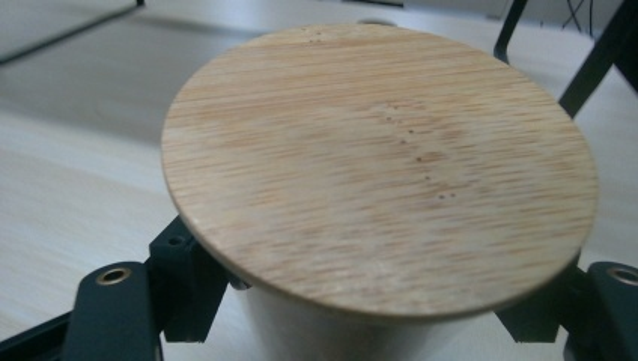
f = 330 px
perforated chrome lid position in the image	no perforated chrome lid visible
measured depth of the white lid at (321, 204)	not found
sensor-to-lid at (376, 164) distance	6.7 cm
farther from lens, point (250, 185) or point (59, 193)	point (59, 193)
